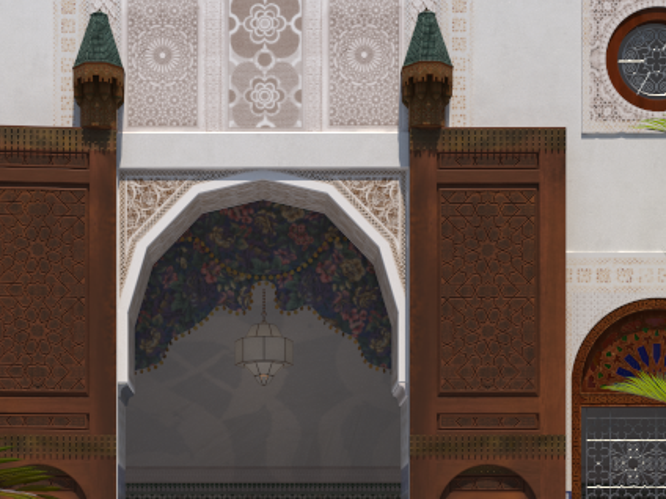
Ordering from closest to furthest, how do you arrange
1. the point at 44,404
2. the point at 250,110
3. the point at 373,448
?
the point at 44,404 < the point at 250,110 < the point at 373,448

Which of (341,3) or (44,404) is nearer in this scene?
(44,404)

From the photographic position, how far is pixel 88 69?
5283 millimetres

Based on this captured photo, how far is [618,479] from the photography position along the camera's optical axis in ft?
24.4

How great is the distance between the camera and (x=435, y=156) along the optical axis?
532cm

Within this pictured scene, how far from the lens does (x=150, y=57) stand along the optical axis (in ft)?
17.8

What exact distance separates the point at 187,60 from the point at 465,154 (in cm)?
109

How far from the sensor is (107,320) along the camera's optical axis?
16.8 ft

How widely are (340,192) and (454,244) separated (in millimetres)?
471

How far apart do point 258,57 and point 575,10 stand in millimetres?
1194

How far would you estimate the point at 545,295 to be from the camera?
5220 millimetres

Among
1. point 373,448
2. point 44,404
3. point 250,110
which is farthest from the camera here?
point 373,448

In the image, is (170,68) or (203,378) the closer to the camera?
(170,68)

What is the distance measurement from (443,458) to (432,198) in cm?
96

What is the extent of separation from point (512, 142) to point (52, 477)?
2094 millimetres

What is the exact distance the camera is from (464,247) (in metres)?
5.25

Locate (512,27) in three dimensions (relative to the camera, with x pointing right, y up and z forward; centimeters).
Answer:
(66, 79, 553)

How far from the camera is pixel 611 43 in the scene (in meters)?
5.53

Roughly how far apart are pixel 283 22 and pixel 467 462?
5.84ft

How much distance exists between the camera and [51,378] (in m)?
5.04

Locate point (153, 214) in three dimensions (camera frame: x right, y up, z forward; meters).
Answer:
(-0.67, 0.13, 5.29)

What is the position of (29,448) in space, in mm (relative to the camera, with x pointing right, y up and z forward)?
(-1108, -704, 4966)

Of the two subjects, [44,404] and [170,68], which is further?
[170,68]
